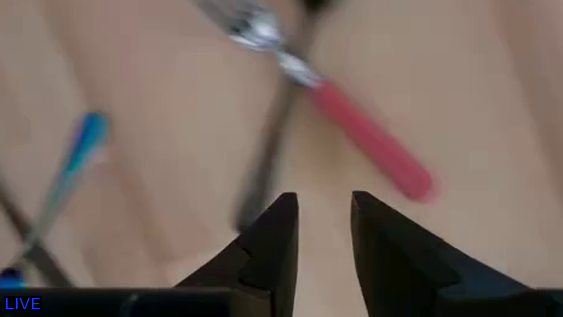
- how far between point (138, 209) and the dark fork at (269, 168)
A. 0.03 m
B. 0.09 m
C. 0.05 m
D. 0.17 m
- B
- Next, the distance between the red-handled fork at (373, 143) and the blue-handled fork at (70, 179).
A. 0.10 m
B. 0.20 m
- B
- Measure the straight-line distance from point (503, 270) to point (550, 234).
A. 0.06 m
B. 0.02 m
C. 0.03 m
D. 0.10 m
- C
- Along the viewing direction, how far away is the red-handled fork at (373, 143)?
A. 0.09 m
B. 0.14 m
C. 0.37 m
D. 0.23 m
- D
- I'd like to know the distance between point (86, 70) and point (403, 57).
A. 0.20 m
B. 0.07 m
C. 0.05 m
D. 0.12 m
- A
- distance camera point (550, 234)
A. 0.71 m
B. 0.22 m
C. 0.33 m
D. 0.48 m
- B
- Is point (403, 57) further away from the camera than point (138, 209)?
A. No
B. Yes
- A
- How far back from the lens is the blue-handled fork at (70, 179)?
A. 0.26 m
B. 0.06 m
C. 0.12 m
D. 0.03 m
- A
